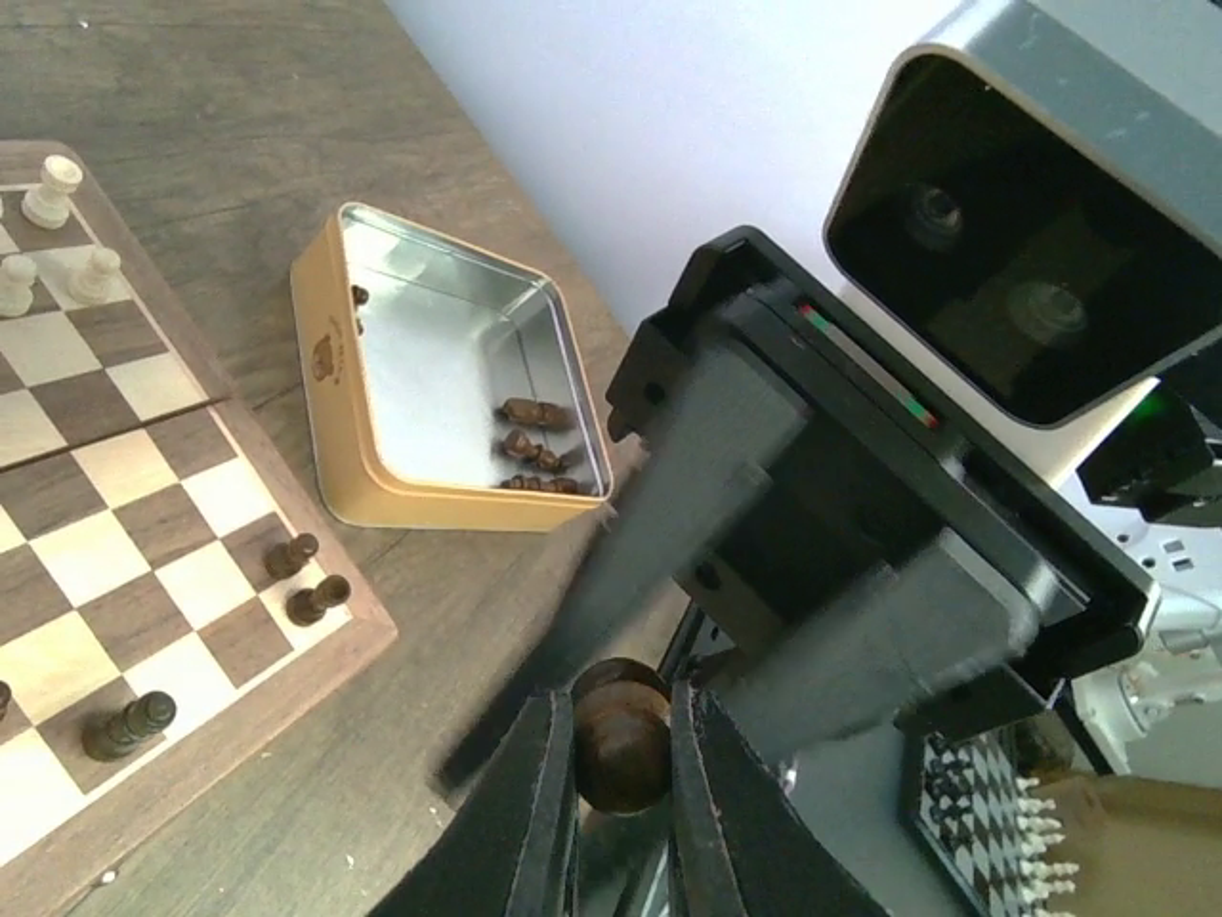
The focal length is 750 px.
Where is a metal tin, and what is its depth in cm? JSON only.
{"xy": [461, 329], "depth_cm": 54.3}
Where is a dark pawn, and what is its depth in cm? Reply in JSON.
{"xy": [308, 606], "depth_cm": 33.4}
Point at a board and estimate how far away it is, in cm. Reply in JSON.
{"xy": [149, 497], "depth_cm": 31.4}
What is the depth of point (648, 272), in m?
0.745
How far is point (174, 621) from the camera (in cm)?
30.1
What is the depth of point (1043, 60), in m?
0.071
